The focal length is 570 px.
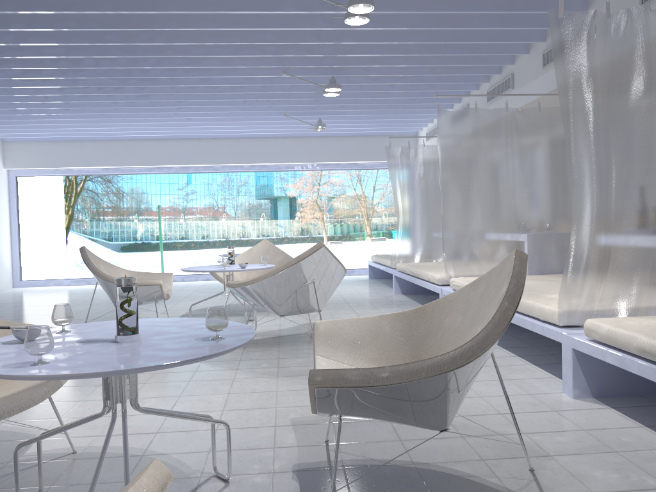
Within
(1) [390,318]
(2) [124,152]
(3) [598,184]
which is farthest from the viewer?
(2) [124,152]

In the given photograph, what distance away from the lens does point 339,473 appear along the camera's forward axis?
1.96 m

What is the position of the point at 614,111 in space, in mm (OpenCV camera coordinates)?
(1392, -653, 2765)

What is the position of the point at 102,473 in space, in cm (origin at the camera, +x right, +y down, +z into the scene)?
(-80, 81, 202)

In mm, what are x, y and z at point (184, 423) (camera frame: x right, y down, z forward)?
(-637, 789, 2529)

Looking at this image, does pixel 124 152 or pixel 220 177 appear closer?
pixel 124 152

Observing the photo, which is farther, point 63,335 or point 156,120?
point 156,120

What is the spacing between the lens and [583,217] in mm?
2786

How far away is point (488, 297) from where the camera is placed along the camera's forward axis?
194 cm

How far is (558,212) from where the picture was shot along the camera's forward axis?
503 centimetres

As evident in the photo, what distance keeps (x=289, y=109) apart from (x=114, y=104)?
2.23 m

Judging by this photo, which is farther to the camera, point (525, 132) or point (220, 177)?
point (220, 177)

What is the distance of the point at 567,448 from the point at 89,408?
85.4 inches

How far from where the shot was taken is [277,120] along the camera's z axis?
8366 mm

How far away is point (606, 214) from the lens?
9.12 ft

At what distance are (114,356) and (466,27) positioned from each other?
4.16m

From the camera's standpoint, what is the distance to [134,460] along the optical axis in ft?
6.99

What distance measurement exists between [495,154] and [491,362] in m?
2.19

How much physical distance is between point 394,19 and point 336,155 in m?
5.30

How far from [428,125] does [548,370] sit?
6534 millimetres

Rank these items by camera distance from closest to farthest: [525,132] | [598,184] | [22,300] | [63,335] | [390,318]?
[63,335], [390,318], [598,184], [525,132], [22,300]

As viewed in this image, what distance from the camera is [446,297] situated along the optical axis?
221 centimetres

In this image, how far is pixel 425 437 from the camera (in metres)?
2.28
